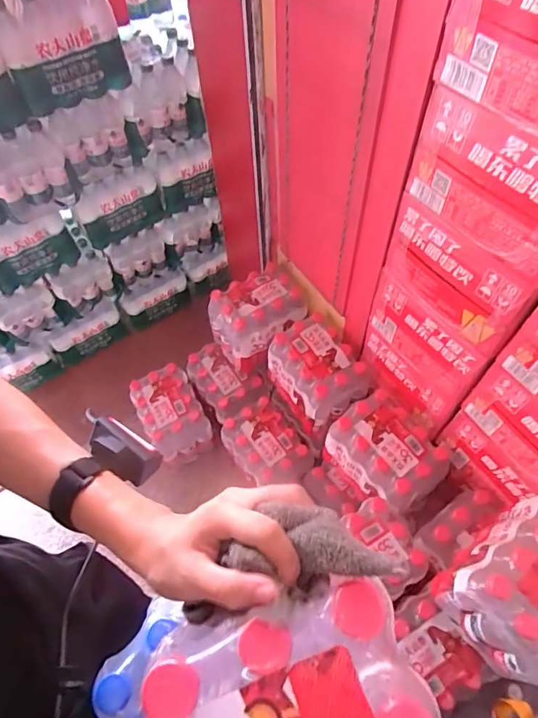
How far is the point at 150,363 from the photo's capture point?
6.319 ft

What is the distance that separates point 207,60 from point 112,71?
1.175ft

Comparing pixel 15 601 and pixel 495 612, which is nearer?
pixel 15 601

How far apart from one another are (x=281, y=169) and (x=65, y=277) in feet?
2.510

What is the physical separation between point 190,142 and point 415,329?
0.845 metres

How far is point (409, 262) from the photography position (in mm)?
845

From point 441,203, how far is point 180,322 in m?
1.369

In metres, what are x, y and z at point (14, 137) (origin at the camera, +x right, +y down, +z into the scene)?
(-0.571, -0.497, 1.008)

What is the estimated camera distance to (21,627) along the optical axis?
1.444 ft

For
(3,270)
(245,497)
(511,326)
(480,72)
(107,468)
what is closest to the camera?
(245,497)

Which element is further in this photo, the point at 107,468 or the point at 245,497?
the point at 107,468

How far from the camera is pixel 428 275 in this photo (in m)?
0.815

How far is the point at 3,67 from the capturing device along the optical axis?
0.901m

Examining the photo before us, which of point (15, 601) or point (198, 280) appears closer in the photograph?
point (15, 601)

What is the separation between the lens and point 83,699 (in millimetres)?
477

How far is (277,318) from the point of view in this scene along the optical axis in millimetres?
1325

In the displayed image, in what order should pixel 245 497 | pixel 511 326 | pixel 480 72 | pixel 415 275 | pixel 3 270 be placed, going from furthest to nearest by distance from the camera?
1. pixel 3 270
2. pixel 415 275
3. pixel 511 326
4. pixel 480 72
5. pixel 245 497

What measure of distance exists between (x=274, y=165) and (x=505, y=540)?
3.000 ft

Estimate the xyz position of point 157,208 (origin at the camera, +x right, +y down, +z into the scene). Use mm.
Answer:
(-350, -472, 1429)

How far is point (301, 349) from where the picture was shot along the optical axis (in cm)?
119.3

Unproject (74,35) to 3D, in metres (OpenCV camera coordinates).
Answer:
(-0.396, -0.658, 0.908)

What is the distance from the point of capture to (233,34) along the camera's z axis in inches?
44.78

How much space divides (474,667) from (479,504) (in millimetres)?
299
